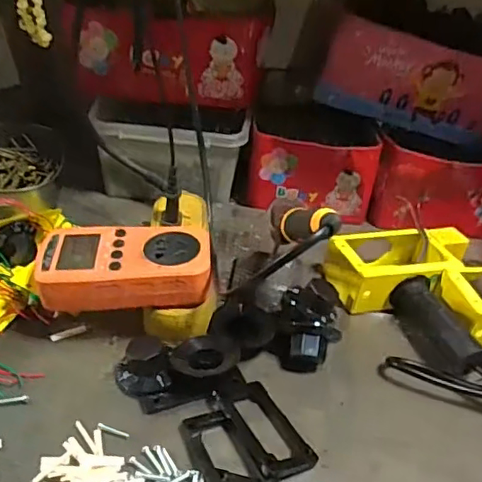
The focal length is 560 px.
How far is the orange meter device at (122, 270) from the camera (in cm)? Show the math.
Opposite edges: (32, 273), (211, 271)
True size ~ 13.5 cm
Size in the image = sqrt((211 - 32)**2 + (273 - 271)**2) = 179 px
Depth = focal length * true size / size in the image = 560 * 13.5 / 179 = 42.2 cm
